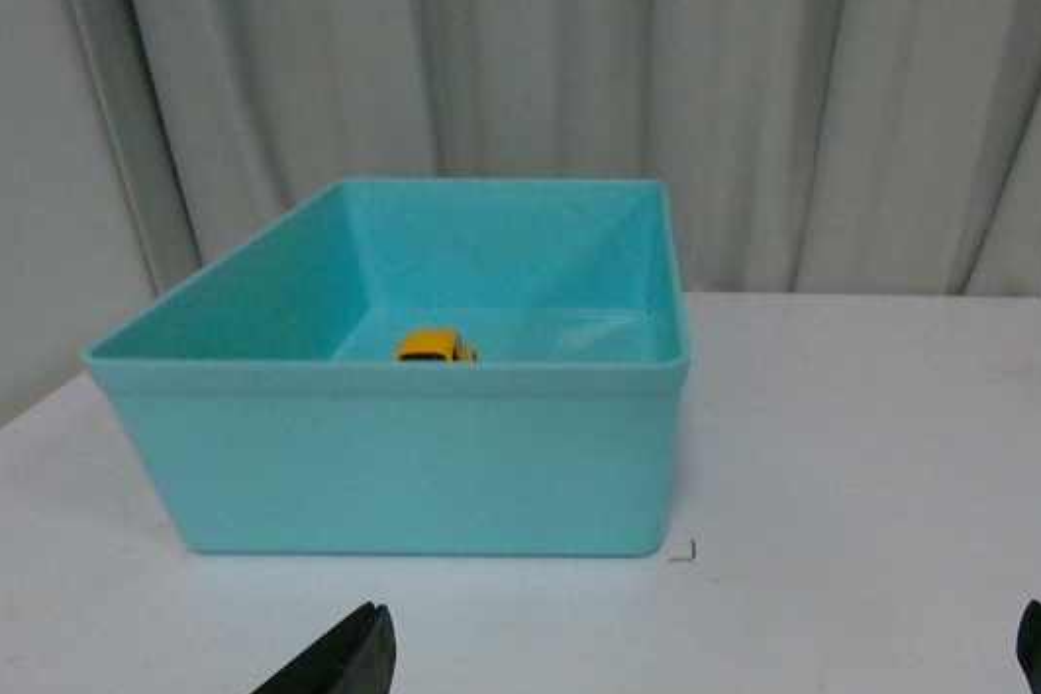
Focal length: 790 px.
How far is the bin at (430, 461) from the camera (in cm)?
31.3
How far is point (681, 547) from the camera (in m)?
0.38
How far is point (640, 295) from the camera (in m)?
0.61
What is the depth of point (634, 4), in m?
0.55
